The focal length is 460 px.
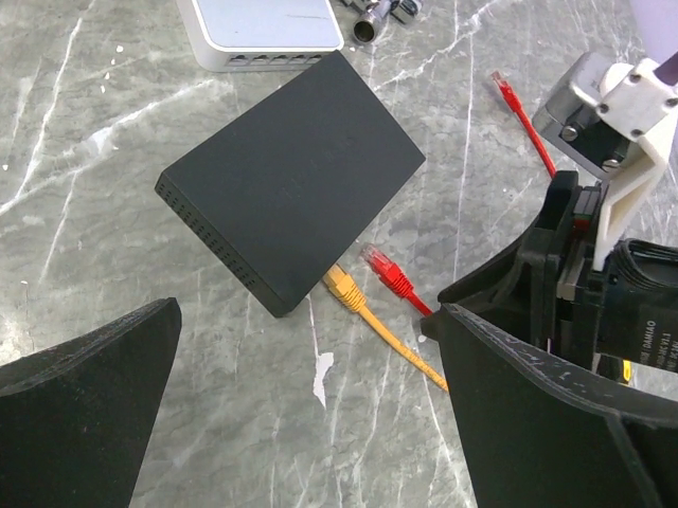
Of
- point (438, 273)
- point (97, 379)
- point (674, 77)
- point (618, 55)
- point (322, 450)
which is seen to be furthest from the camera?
point (618, 55)

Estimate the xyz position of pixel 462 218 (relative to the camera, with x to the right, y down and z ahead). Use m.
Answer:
(0.099, -0.029, 0.373)

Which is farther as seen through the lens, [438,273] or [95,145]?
[438,273]

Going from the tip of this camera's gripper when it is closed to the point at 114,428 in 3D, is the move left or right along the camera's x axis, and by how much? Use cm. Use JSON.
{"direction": "left", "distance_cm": 4.2}

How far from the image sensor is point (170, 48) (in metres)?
0.276

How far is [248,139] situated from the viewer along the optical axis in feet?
0.848

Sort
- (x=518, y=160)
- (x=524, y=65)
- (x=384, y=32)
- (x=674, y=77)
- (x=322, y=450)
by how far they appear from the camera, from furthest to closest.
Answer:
(x=524, y=65)
(x=518, y=160)
(x=384, y=32)
(x=322, y=450)
(x=674, y=77)

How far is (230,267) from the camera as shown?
0.257m

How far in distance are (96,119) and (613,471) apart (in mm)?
267

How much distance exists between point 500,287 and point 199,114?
200mm

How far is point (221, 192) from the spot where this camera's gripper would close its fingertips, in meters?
0.118

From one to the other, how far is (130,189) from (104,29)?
98 millimetres

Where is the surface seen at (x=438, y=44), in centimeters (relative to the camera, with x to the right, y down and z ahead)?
(8.9, -18.9, 41.5)

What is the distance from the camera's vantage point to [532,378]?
0.086 meters

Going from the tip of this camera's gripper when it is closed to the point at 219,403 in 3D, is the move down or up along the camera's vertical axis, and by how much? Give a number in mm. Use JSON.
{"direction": "down", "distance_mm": 61}

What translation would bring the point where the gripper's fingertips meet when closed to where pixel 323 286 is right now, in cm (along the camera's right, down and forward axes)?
(0.1, 0.2, 14.1)

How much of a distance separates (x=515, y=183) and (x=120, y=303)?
346mm

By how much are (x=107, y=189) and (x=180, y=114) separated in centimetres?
6.5

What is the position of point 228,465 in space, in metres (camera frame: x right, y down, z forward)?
(-0.057, 0.110, 0.234)

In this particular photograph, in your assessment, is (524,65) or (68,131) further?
(524,65)

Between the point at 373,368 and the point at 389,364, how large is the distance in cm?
1.3

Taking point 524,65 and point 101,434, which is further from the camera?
point 524,65

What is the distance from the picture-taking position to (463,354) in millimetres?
124

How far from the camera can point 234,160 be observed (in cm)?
25.1

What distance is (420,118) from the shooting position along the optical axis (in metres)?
0.377

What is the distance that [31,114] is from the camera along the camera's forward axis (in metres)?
0.226

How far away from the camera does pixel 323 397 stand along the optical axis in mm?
271
